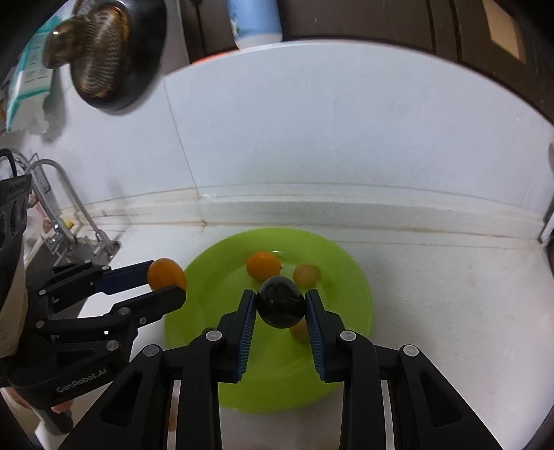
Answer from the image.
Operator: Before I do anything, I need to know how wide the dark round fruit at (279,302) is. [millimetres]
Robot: 27
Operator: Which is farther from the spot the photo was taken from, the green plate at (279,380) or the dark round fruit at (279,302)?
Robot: green plate
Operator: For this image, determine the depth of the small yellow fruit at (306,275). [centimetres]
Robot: 21.9
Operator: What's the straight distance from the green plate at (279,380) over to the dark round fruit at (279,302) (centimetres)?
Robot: 9.9
